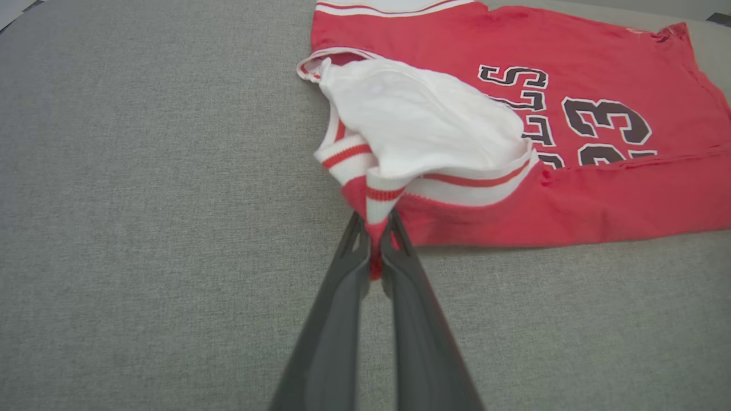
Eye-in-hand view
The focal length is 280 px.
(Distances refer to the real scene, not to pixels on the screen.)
Point column 301, row 72 and point column 249, row 73 are 4.0 cm apart.
From the viewpoint of this photo, point column 124, row 149 is 18.5 cm away.
In this photo, of point column 249, row 73 and point column 133, row 168, the more distant one is point column 249, row 73.
Looking at point column 272, row 274 and point column 670, row 220, the camera sits closer to point column 272, row 274.
